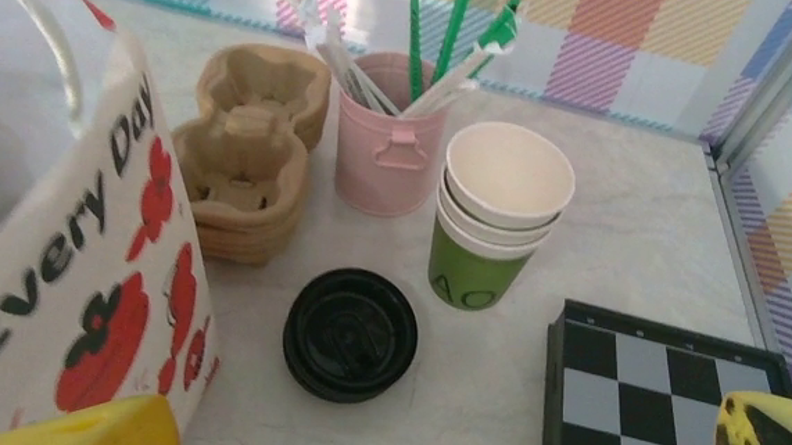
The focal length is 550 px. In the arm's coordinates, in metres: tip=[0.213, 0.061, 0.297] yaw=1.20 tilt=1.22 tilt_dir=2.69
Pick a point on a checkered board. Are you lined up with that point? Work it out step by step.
Checkered board: at (652, 438)
Where the gripper would land if it went straight down: below the picture
Gap right in the picture ≈ 0.193 m
Gap up in the picture ≈ 0.103 m
Picture right, in the arm's axes = (cos(yaw), sin(yaw)) = (cos(1.20), sin(1.20)) = (0.362, 0.932)
Picture up, in the arm's axes = (-sin(yaw), cos(yaw)) = (-0.932, 0.362)
Move = gap right * picture right + gap up * picture up = 0.193 * (0.362, 0.932) + 0.103 * (-0.932, 0.362) = (-0.026, 0.217) m
Goal = tip + move = (0.213, 0.061) + (-0.026, 0.217) = (0.187, 0.278) m
Length of the move = sqrt((-0.026)^2 + 0.217^2) = 0.219 m
Lined up (within 0.02 m)? 0.219 >= 0.02, so no
